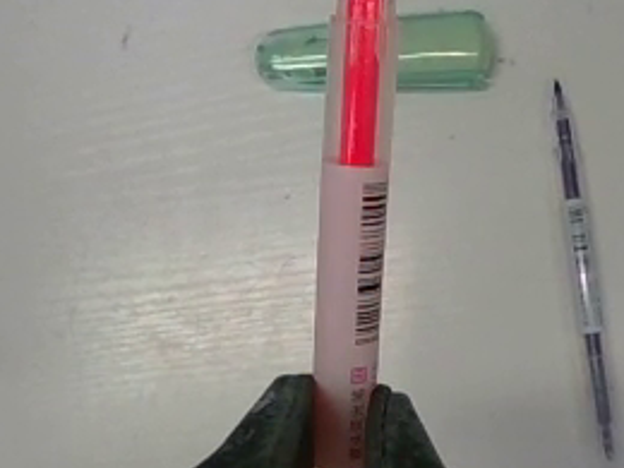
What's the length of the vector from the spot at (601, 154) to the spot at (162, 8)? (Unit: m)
0.173
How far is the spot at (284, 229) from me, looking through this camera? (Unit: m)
0.350
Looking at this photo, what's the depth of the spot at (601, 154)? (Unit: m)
0.339
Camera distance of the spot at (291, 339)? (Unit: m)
0.345
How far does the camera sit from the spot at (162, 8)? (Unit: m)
0.368
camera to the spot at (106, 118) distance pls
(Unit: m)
0.365
